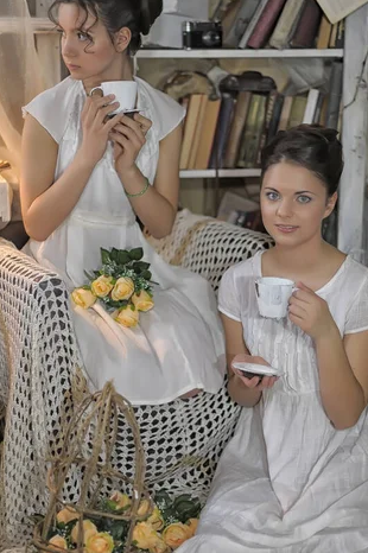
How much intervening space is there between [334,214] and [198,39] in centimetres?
70

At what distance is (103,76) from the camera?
8.29ft

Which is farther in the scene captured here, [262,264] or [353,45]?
[353,45]

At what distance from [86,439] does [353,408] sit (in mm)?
590

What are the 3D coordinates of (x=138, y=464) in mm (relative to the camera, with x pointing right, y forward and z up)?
(-89, 2049, -368)

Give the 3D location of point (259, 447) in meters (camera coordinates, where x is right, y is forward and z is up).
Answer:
(0.17, 2.33, -0.38)

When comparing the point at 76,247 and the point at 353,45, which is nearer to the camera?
the point at 76,247

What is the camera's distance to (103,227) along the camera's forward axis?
8.50 ft

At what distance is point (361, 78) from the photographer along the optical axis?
319 cm

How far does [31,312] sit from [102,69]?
2.08ft

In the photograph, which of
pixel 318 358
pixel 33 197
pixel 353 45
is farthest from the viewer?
pixel 353 45

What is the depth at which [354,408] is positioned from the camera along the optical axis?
2155 millimetres

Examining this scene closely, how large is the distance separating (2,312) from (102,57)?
0.65 metres

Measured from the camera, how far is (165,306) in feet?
8.05

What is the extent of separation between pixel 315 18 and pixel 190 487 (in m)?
1.55

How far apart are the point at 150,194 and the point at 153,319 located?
327 millimetres

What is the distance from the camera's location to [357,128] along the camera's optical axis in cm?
321

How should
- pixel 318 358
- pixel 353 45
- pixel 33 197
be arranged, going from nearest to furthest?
pixel 318 358
pixel 33 197
pixel 353 45

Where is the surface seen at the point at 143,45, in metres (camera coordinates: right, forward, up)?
(-0.13, 3.20, 0.71)

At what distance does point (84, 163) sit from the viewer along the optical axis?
2.43 metres

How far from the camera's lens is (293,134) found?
225cm

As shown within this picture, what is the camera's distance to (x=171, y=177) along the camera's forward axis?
265cm

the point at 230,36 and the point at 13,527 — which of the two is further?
the point at 230,36
